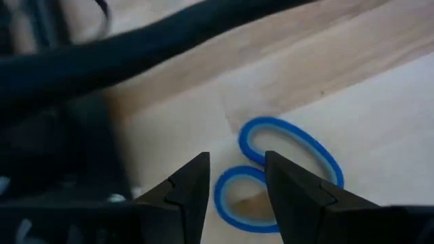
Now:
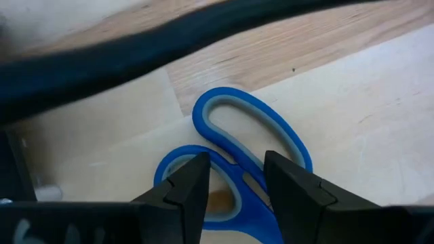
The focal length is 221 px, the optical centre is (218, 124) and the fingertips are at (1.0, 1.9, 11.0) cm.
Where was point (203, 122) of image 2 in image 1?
[247, 146]
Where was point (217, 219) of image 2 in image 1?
[264, 224]
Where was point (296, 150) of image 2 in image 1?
[328, 165]
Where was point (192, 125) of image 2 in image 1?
[239, 149]
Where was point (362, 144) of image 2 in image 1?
[387, 155]
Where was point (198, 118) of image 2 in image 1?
[243, 142]
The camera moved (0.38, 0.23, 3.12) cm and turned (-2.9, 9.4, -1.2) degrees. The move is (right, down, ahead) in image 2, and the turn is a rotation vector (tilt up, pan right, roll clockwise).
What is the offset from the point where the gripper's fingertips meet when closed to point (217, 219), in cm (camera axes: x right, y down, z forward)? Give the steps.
In image 1: (264, 224)
Lens distortion: small
Corrected for the turn = (264, 224) rotated by (2.9, -9.4, 1.2) degrees = (225, 210)
Shift in y = 210 − 219 = -9 px, too small to triangulate
Depth by eye ≈ 10.5 cm
Right of the camera = (x − centre x) × depth / focal length = (217 − 218) × 10.5 / 221 = 0.0 cm
Down from the camera = (y − centre y) × depth / focal length = (219 − 124) × 10.5 / 221 = 4.5 cm
Offset = (right, down, depth) − fingertips = (0.0, 4.5, 10.5) − (1.0, 1.9, 11.0) = (-1.0, 2.6, -0.5) cm
Is that point where the fingertips would close? no
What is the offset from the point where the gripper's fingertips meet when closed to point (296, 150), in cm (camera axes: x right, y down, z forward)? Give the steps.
In image 1: (328, 165)
Lens distortion: small
Corrected for the turn = (328, 165) rotated by (2.9, -9.4, 1.2) degrees = (284, 153)
Shift in x = 284 − 296 = -12 px
Pixels from centre = 284 − 218 = 66 px
Depth = (focal length × move right − pixels from centre × move ahead) / shift = (221 × 0.38 − 66 × 3.12) / (-12) = (83.98 − 205.92) / (-12) = -121.94 / (-12) = 10.2 cm
Right of the camera = (x − centre x) × depth / focal length = (296 − 218) × 10.2 / 221 = 3.6 cm
Down from the camera = (y − centre y) × depth / focal length = (150 − 124) × 10.2 / 221 = 1.2 cm
Offset = (right, down, depth) − fingertips = (3.6, 1.2, 10.2) − (1.0, 1.9, 11.0) = (2.6, -0.7, -0.8) cm
Is that point where the fingertips would close? maybe
